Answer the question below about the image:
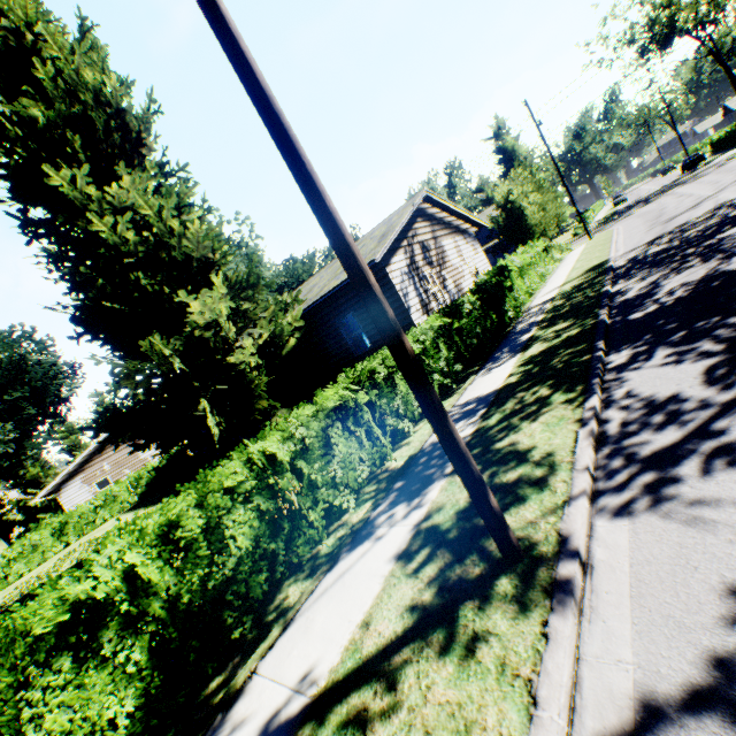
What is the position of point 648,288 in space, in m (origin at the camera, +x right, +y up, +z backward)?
(7.61, 2.17, -10.00)

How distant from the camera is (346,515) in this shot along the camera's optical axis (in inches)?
263

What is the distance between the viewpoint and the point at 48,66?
12055mm

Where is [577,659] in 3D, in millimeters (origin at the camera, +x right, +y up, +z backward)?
(1507, -2093, -2643)

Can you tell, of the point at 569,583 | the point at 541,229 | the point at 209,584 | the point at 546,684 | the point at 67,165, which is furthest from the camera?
the point at 541,229

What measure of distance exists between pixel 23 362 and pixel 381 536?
128 feet

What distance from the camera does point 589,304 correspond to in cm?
1119

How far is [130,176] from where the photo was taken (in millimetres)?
12391

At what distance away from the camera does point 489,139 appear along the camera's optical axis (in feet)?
238

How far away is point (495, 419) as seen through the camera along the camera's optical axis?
274 inches

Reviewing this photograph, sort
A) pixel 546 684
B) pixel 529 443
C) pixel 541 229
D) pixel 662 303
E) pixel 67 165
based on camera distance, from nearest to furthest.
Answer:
1. pixel 546 684
2. pixel 529 443
3. pixel 662 303
4. pixel 67 165
5. pixel 541 229

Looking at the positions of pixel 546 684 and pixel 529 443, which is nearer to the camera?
pixel 546 684

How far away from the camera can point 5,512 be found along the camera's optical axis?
45.8 meters

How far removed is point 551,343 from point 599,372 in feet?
10.2

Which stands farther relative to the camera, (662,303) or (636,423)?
(662,303)

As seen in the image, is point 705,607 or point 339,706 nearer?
point 705,607

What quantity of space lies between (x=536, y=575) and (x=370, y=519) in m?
3.01

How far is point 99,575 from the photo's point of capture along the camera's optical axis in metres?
3.94

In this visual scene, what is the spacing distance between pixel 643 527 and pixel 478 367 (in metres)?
7.88

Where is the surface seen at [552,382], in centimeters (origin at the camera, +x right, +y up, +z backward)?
(359, -28, -715)

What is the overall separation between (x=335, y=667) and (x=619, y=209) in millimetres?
61124

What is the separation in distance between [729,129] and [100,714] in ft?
216

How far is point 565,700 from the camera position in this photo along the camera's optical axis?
2.39 metres
